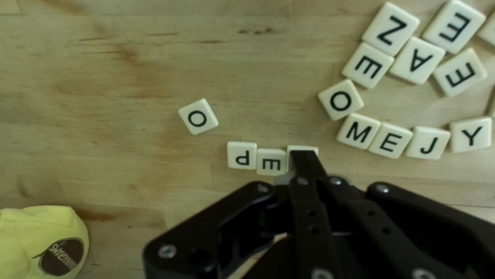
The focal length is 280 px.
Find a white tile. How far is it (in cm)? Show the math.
Location: (456, 23)
Edge pixels: (438, 14), (470, 38)
Size in the image = sqrt((470 - 438)^2 + (38 - 14)^2) = 40 px
Real size: about 1.9 cm
Distance = focal length * real size / size in the image = 280 * 1.9 / 40 = 13.3 cm
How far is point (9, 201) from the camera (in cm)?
24.1
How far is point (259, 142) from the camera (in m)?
0.179
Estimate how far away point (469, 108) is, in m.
0.151
